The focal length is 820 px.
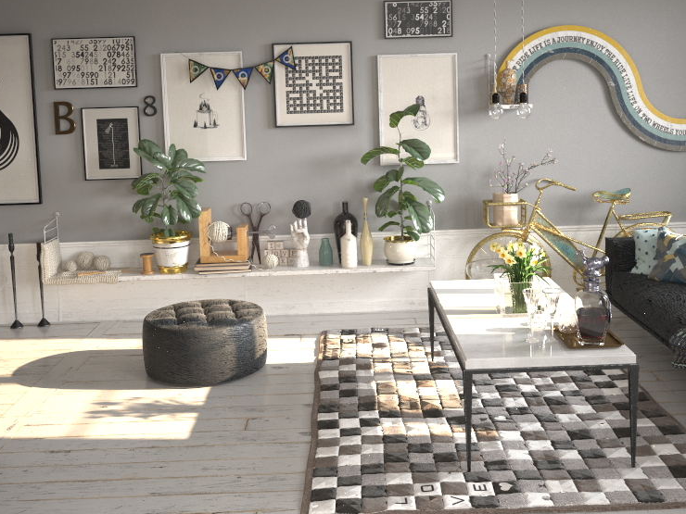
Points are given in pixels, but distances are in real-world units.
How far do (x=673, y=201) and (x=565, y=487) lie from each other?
336 cm

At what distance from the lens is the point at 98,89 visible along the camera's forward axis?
19.3 feet

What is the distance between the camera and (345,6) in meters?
5.77

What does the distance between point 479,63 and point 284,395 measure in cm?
283

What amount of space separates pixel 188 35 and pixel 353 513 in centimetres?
380

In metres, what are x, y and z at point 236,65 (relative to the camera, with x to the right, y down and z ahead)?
(-0.77, -1.38, 5.83)

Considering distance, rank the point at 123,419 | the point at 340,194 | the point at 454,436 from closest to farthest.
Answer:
the point at 454,436 < the point at 123,419 < the point at 340,194

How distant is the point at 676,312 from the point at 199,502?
2729 millimetres

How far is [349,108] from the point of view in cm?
589

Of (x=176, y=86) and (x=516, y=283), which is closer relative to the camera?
(x=516, y=283)

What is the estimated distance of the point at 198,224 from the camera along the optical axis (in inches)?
229

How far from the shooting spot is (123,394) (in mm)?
4674

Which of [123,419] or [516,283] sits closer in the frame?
[516,283]

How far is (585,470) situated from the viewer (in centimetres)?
353

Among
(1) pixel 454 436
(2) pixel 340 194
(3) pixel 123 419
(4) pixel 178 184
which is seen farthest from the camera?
(2) pixel 340 194

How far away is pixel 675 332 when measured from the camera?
14.3 ft

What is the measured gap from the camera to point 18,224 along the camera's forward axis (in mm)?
6080

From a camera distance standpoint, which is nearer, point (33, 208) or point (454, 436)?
point (454, 436)

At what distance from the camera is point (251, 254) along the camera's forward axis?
240 inches

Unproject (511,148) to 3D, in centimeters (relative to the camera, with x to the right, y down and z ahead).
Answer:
(124, -80, 597)

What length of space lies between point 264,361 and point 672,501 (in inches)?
97.3

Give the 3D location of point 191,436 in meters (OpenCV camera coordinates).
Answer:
(-0.73, 0.86, 4.07)

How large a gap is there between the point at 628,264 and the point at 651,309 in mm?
770
